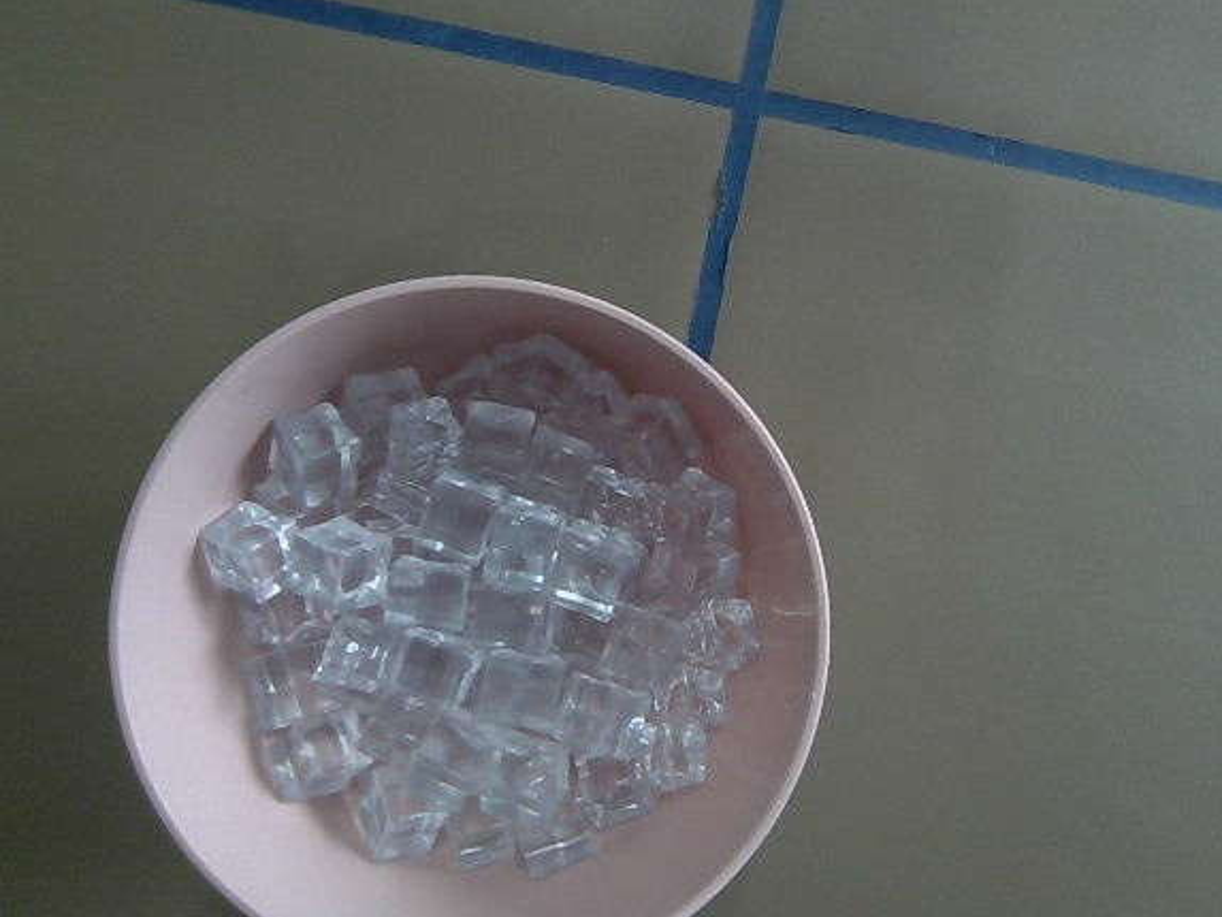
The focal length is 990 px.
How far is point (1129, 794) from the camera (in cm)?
37.9
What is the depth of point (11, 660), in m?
0.369
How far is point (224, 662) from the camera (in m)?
0.319
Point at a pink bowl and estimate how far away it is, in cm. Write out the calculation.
Position in the image: (291, 864)
Edge pixels: (111, 605), (826, 605)
Size in the image = 826 - 111 = 715 px
Real size ≈ 20.3 cm
Depth = focal length * real size / size in the image = 990 * 20.3 / 715 = 28.1 cm
